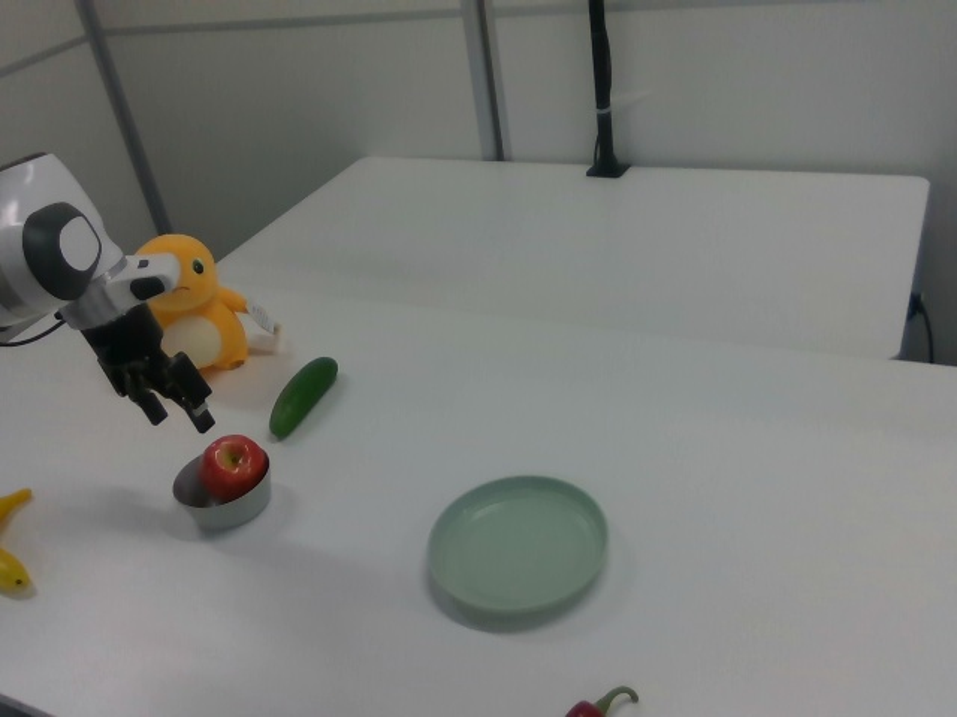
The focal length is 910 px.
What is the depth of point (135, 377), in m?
1.043
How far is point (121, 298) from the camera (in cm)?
95.9
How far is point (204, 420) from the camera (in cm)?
104.4
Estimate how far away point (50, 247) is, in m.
0.836
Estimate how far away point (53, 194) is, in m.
0.889
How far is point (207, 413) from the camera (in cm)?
104.7
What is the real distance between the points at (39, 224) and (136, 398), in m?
0.295
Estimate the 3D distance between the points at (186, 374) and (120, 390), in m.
0.134
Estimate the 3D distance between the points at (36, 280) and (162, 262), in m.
0.168
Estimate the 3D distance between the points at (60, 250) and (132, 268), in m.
0.131
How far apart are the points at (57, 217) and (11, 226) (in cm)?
4.2
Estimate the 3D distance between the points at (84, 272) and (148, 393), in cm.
26.4
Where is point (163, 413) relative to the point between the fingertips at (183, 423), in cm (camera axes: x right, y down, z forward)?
-3.3, -1.1, 2.7
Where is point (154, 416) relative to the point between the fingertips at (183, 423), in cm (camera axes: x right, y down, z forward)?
-4.0, -0.8, 1.7
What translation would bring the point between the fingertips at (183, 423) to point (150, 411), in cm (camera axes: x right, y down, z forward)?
-4.4, -1.4, 1.2
